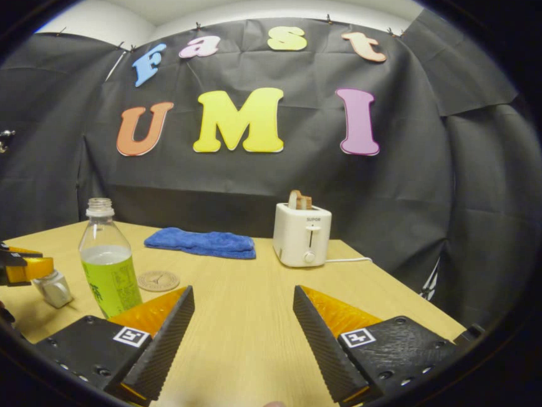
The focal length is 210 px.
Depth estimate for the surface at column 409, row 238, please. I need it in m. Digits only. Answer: 0.633
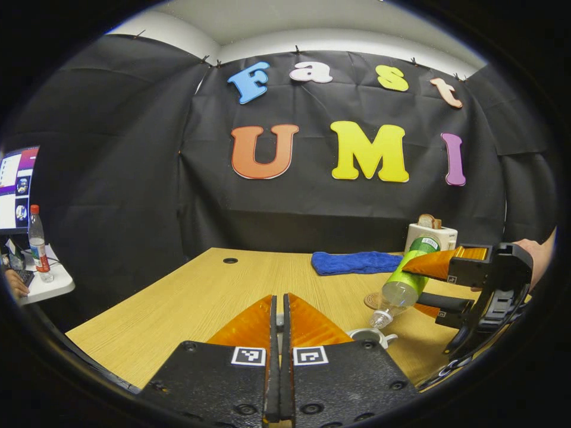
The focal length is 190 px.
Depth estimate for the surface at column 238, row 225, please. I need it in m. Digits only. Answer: 0.802
